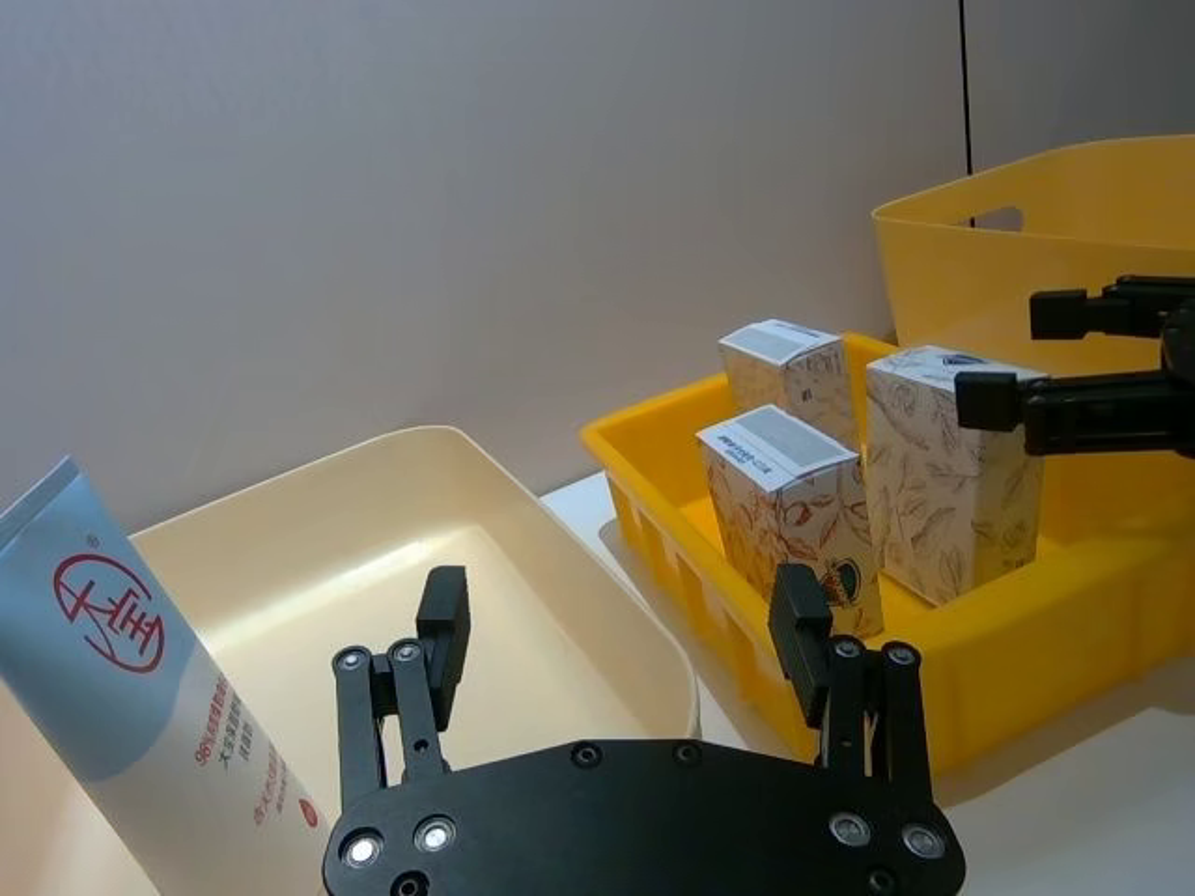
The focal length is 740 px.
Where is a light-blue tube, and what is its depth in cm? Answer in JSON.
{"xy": [129, 672], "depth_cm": 19.4}
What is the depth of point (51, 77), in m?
0.349
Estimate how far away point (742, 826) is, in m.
0.115
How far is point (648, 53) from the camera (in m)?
0.448
